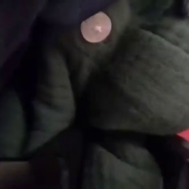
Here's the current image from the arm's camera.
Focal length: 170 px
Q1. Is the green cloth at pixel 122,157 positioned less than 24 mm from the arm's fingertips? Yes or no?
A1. no

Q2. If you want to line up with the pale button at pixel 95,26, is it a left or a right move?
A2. left

